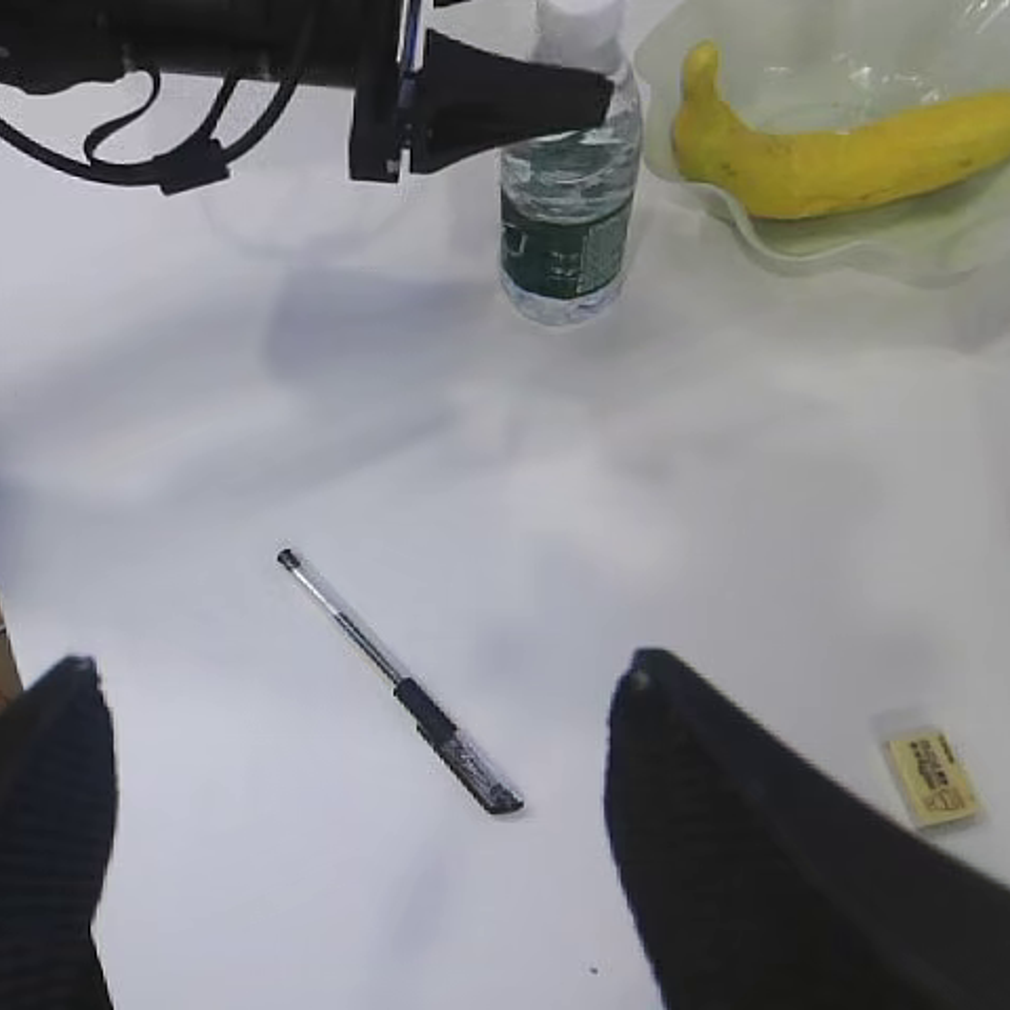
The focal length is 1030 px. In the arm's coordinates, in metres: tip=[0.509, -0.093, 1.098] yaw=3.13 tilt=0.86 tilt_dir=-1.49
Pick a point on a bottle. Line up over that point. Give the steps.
Bottle: pixel (567, 200)
Where the gripper would land: (426, 860)
Error right in the image ≈ 0.073 m
Error up in the image ≈ 0.260 m
Image right, in the arm's axes = (cos(yaw), sin(yaw)) = (cos(3.13), sin(3.13)) = (-1.000, 0.012)
Image up, in the arm's axes = (-sin(yaw), cos(yaw)) = (-0.012, -1.000)
Move = error right × image right + error up × image up = 0.073 × (-1.000, 0.012) + 0.260 × (-0.012, -1.000) = (-0.076, -0.259) m
Target = tip + move = (0.509, -0.093) + (-0.076, -0.259) = (0.433, -0.352) m
Length of the move = √((-0.076)² + (-0.259)²) = 0.270 m
Lined up to begin with (within 0.02 m)? 0.270 ≥ 0.02, so no
